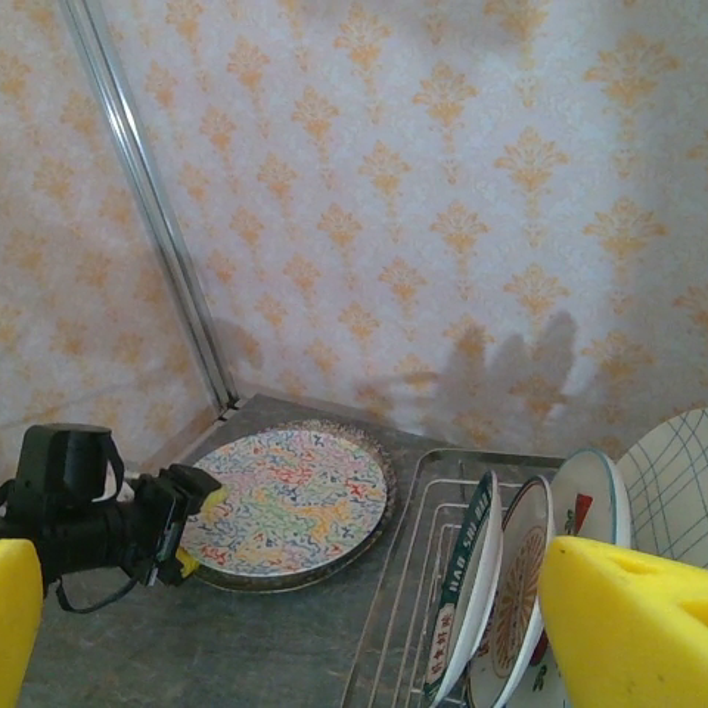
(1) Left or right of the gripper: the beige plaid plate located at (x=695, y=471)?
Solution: right
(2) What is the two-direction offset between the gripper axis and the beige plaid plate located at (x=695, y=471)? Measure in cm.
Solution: right: 27.6; down: 17.2
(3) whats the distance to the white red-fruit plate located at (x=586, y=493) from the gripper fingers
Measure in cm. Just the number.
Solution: 39.4
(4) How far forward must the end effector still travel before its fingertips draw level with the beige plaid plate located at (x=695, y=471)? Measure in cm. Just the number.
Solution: 24.4
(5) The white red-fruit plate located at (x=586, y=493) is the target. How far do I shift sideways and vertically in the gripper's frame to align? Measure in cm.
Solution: right: 21.6; down: 20.3
